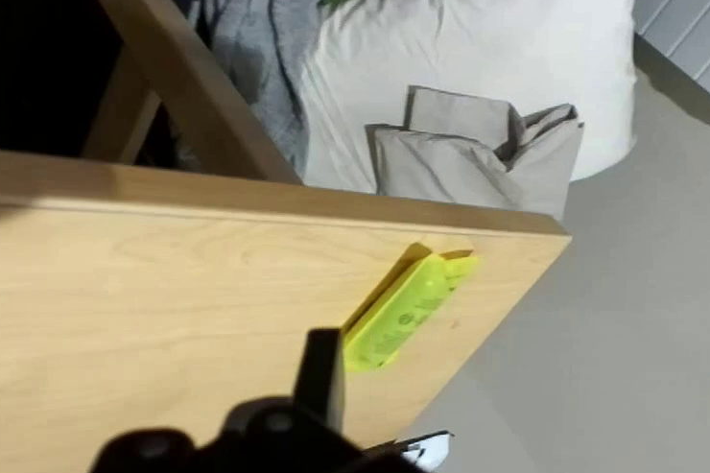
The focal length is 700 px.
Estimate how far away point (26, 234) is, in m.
0.23
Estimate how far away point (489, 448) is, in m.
1.77
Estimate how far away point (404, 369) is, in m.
0.49
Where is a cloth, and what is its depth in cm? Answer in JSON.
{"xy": [474, 156], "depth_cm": 100.4}
